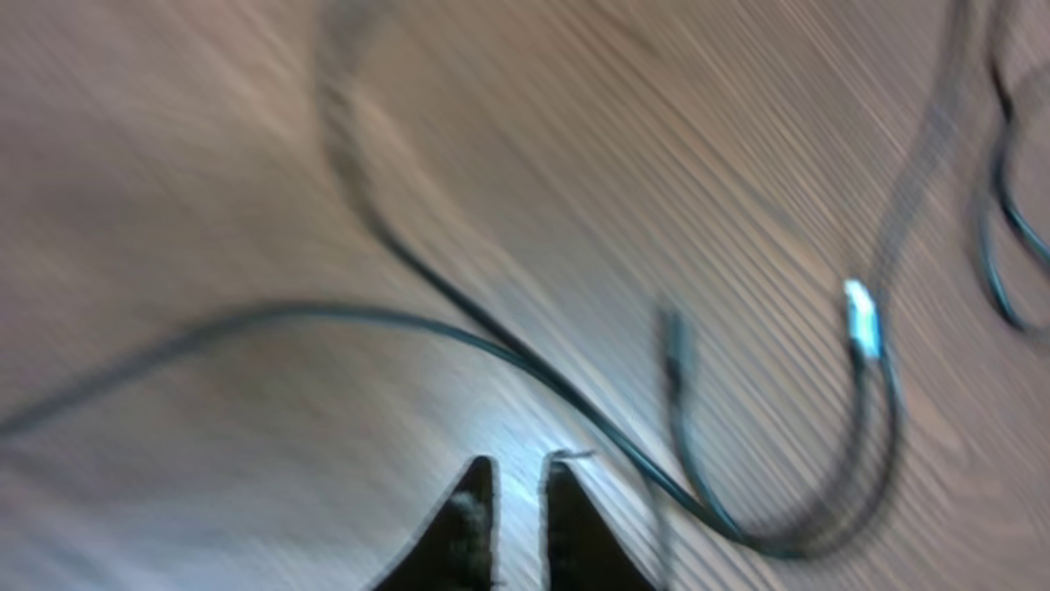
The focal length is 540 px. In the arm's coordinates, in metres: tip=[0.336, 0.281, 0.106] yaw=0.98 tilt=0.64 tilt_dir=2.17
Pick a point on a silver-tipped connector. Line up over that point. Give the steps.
Silver-tipped connector: at (862, 312)
Spot straight below the gripper: (444, 422)
Error right in the picture ~ 0.206 m
Error up in the picture ~ 0.049 m
Picture right, in the arm's axes = (cos(yaw), sin(yaw)) = (cos(0.98), sin(0.98)) = (0.557, 0.830)
Picture up, in the arm's axes = (-sin(yaw), cos(yaw)) = (-0.830, 0.557)
Move = error right * picture right + error up * picture up = 0.206 * (0.557, 0.830) + 0.049 * (-0.830, 0.557) = (0.074, 0.198) m
New position = tip + move = (0.336, 0.281) + (0.074, 0.198) = (0.410, 0.479) m
Length of the move = sqrt(0.074**2 + 0.198**2) = 0.211 m
Lined up before moving (within 0.02 m)? 0.211 >= 0.02, so no
